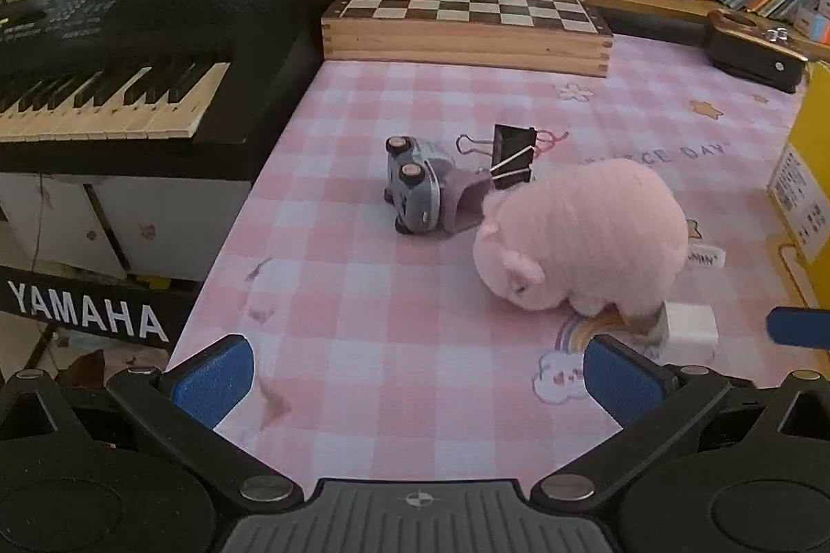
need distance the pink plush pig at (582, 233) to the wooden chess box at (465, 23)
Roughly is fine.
about 30 cm
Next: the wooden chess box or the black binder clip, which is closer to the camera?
the black binder clip
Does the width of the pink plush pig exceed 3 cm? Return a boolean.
true
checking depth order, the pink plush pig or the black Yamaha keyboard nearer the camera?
the pink plush pig
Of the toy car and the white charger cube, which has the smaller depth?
the white charger cube
